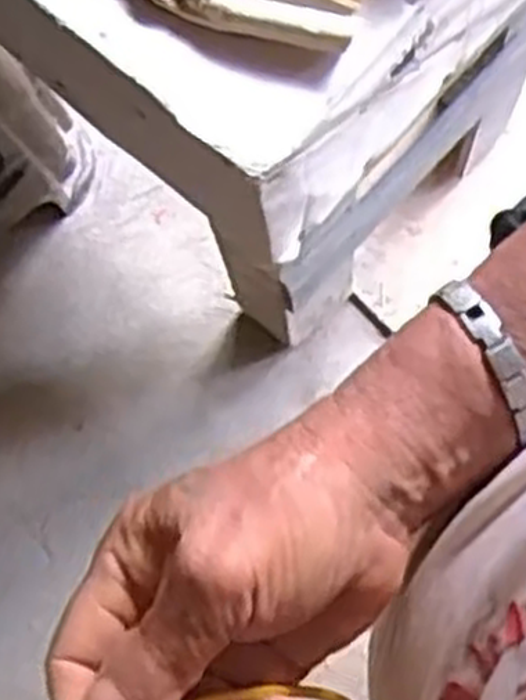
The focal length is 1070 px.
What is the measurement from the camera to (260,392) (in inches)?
51.59

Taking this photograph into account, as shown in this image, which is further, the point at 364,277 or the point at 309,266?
the point at 364,277

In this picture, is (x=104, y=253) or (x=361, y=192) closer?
(x=361, y=192)

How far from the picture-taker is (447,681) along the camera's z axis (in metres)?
0.299

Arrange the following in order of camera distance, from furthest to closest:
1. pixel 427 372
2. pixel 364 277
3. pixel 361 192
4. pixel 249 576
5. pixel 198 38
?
1. pixel 364 277
2. pixel 361 192
3. pixel 198 38
4. pixel 427 372
5. pixel 249 576

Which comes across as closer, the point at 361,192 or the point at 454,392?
the point at 454,392

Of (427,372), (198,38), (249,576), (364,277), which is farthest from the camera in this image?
(364,277)

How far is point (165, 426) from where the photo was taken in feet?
4.310

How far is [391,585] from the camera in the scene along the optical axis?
32.6cm

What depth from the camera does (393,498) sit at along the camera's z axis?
1.042ft

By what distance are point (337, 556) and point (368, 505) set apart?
0.73 inches

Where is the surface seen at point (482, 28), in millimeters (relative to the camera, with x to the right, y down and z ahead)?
(170, -248, 813)

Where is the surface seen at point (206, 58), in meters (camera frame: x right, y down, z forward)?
(-0.034, -0.175, 0.635)

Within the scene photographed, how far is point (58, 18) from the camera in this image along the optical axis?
647mm

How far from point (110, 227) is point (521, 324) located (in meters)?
1.069

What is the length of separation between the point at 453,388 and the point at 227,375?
996 millimetres

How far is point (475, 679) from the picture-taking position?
0.956 ft

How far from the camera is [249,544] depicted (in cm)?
29.2

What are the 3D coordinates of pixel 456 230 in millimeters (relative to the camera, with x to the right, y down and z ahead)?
(234, -145, 1290)

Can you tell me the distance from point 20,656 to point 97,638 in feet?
3.374

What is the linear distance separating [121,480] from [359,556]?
1.025 metres

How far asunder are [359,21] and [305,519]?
0.396 metres

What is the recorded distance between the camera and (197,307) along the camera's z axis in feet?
4.333
